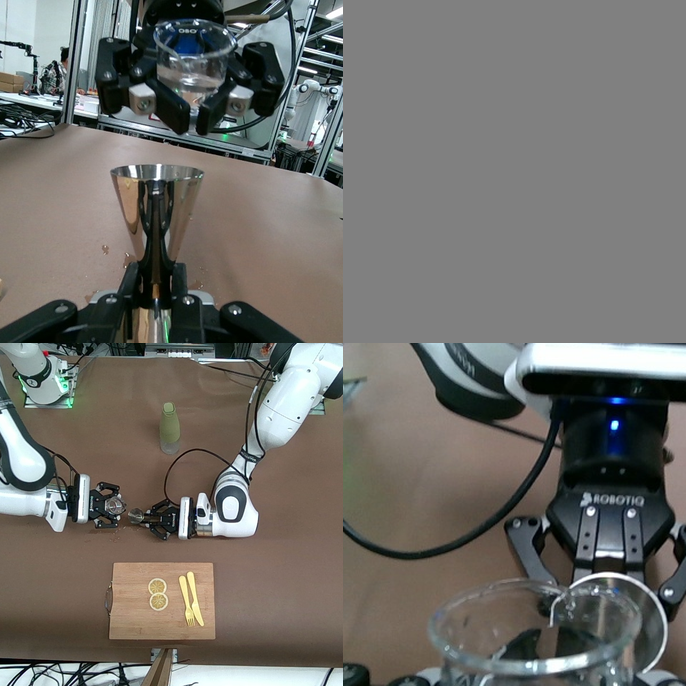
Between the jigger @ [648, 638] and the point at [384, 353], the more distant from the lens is the point at [384, 353].
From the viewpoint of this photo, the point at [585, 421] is 27 cm away.
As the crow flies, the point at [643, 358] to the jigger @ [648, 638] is 14 cm.
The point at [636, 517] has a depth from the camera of 25 cm.
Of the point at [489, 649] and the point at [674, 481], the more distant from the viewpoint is the point at [674, 481].
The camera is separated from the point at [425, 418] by 73 cm.
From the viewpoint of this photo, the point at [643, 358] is 22 cm away.
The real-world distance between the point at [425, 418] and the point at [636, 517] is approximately 55 cm.
